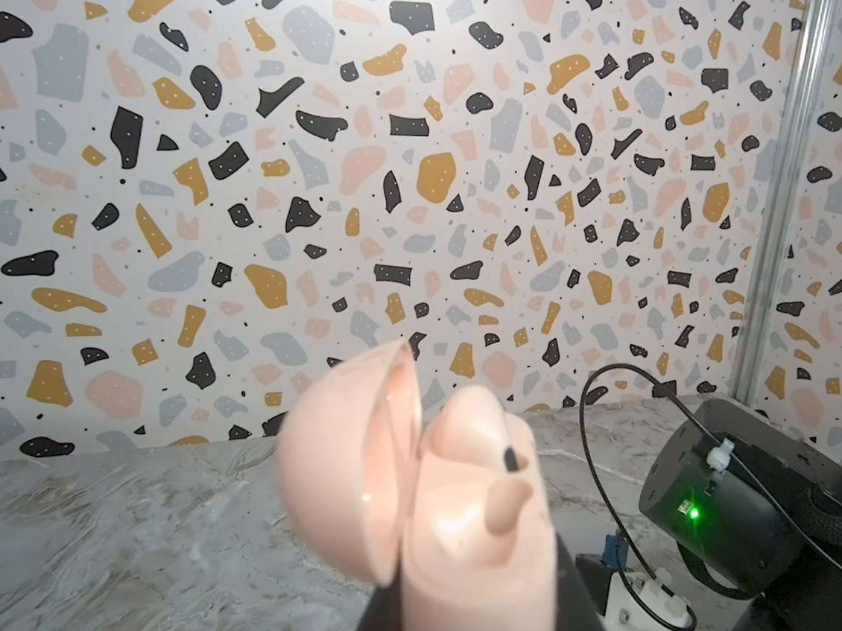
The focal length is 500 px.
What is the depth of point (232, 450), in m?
0.612
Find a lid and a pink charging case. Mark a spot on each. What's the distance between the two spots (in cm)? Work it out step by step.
Lid: pixel (348, 449), depth ≈ 6.6 cm
Pink charging case: pixel (482, 623), depth ≈ 5.9 cm
Difference across the image ≈ 2.4 cm
Depth difference = 6.6 - 5.9 = 0.7 cm
Total distance = √(difference across the image² + depth difference²) = √(2.4² + 0.7²) = 2.5 cm
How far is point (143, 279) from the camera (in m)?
0.580
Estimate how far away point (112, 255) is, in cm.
56.3
